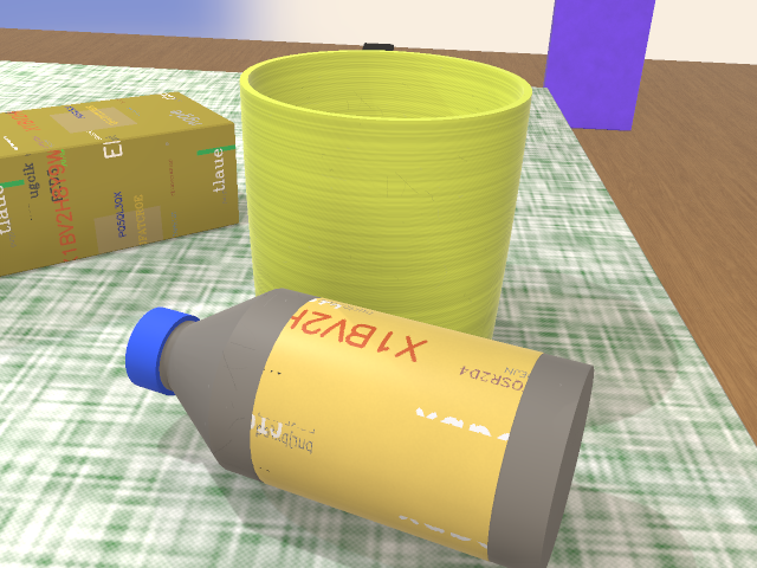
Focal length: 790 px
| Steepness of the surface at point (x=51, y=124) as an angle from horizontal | 0 degrees |
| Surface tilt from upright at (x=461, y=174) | 1 degree |
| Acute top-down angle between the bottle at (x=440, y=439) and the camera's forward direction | 68 degrees |
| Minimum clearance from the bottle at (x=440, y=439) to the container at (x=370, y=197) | 14 mm |
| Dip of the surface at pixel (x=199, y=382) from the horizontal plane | 70 degrees |
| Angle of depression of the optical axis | 28 degrees |
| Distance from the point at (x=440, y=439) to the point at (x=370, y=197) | 99 mm |
